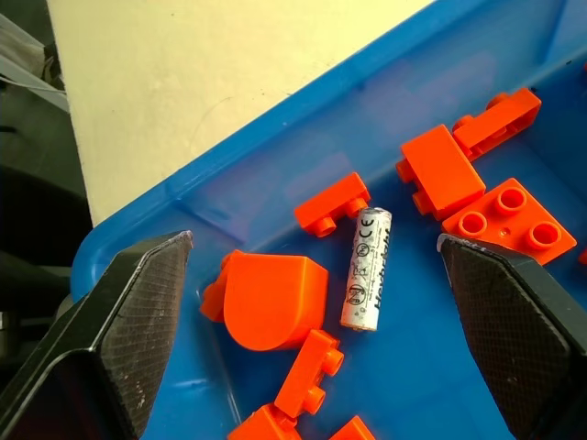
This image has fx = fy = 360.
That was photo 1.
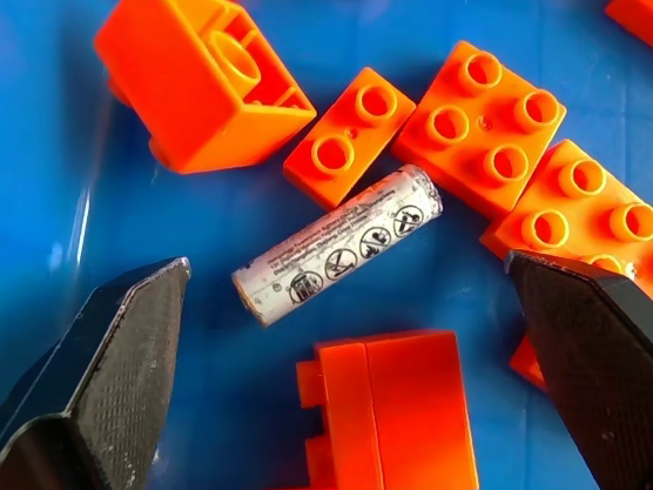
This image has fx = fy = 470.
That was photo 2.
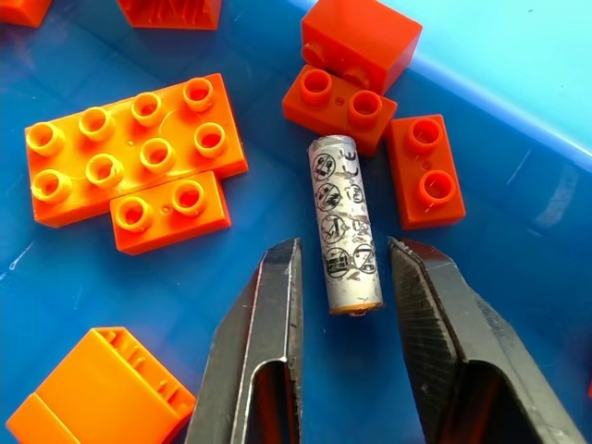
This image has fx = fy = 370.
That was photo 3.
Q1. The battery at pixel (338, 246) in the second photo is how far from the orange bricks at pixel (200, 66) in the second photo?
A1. About 46 mm.

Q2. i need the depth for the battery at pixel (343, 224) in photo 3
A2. About 100 mm.

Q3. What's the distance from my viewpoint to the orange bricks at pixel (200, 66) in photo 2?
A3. About 84 mm.

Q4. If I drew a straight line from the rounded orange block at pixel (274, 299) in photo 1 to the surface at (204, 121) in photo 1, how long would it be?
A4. About 130 mm.

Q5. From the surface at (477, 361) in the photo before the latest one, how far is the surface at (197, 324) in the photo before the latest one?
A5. About 68 mm.

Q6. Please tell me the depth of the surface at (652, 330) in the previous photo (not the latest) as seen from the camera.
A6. About 66 mm.

